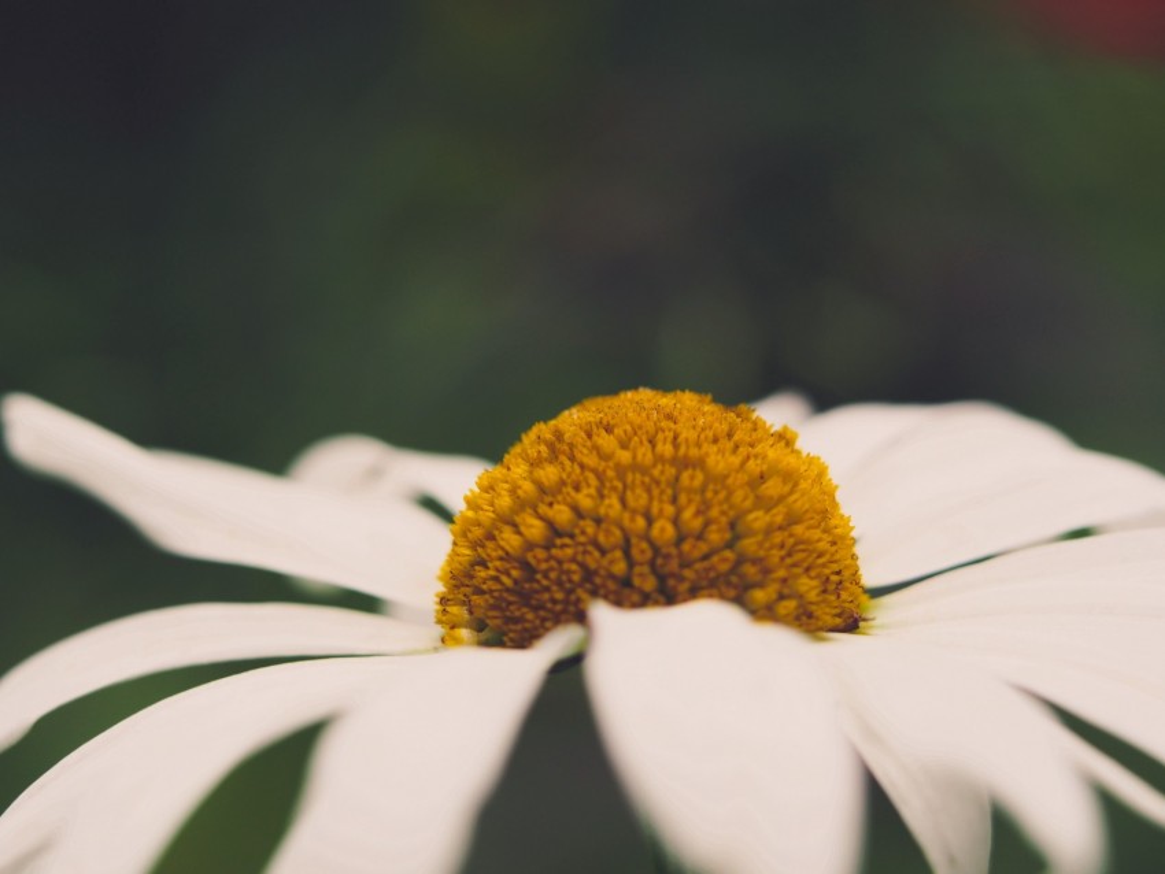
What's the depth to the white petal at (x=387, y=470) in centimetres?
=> 11.3 cm or so.
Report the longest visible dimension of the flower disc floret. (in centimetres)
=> That's around 1.7 cm.
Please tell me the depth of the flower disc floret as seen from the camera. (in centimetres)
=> 8.2 cm.
